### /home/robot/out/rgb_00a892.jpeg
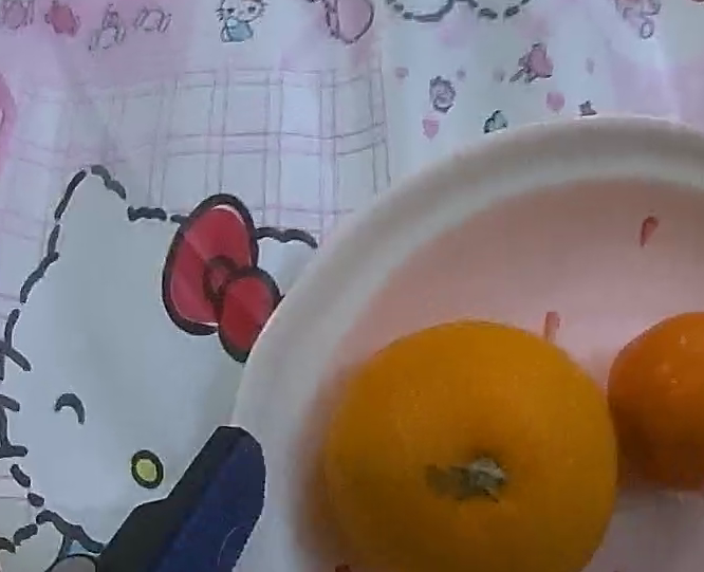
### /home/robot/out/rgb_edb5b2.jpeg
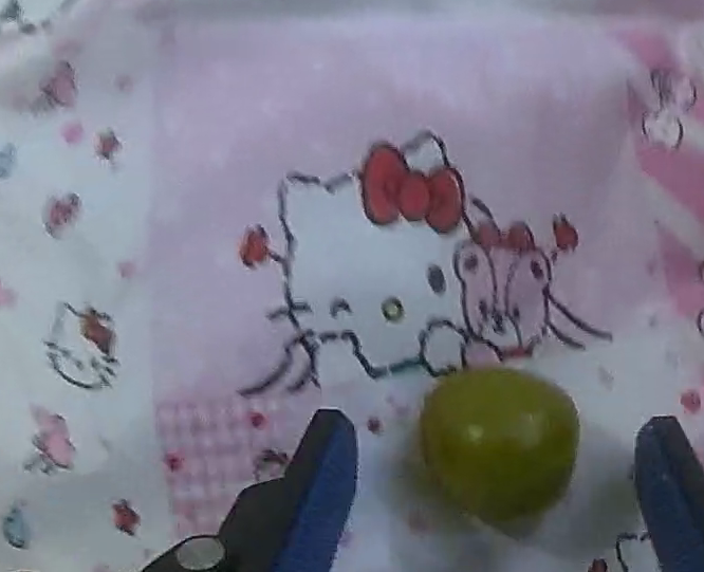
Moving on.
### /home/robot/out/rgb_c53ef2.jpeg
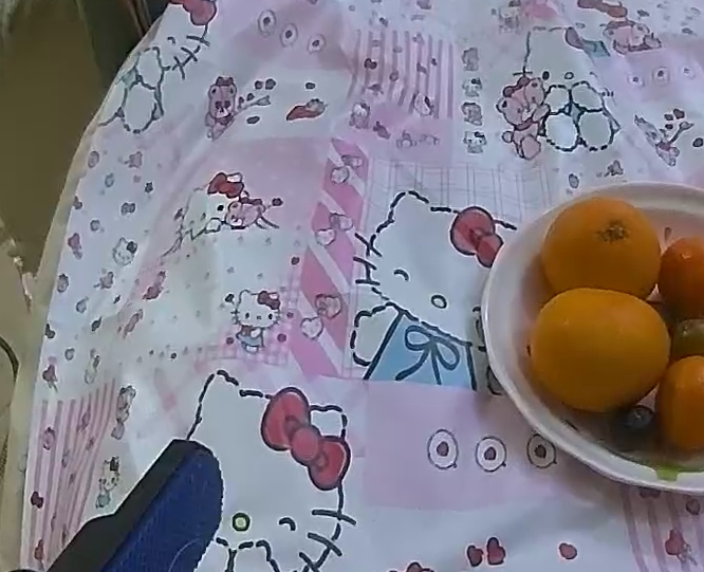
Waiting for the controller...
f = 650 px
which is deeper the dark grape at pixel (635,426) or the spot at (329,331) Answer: The spot at (329,331).
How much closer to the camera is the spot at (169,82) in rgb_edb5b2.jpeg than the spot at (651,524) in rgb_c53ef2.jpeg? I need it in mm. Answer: 97 mm.
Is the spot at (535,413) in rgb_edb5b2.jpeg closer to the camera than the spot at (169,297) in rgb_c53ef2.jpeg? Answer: Yes.
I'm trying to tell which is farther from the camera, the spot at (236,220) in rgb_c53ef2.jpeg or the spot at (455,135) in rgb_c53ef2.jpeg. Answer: The spot at (455,135) in rgb_c53ef2.jpeg.
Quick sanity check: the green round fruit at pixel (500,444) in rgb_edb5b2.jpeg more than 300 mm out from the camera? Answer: No.
